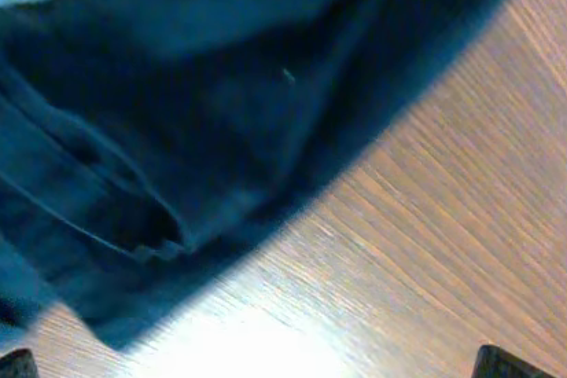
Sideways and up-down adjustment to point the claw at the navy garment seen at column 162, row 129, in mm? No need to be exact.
Left 22 mm; up 44 mm.
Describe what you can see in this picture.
A rumpled dark blue cloth item lies on a brown wood-grain surface with a bright glare, and dark gripper tips show at the bottom corners.
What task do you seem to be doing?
I seem to be handling or folding a piece of dark blue fabric on a wooden surface.
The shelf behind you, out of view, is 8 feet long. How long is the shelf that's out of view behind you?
The shelf is 8 feet long.
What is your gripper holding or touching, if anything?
My gripper doesn't appear to be holding anything, as only its dark tips show at the bottom edge.
